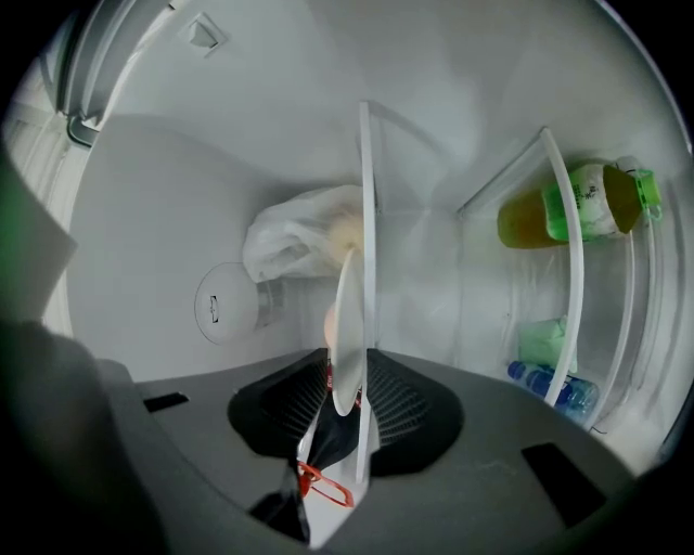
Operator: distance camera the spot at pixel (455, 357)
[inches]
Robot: 13.4in
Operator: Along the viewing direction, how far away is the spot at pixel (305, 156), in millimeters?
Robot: 183mm
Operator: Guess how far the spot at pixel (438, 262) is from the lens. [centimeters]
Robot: 35.5cm
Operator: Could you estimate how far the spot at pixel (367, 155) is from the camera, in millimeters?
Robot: 112mm
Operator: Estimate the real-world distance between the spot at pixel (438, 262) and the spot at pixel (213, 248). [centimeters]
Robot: 43.1cm
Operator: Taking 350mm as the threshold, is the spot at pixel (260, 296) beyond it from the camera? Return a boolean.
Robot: false
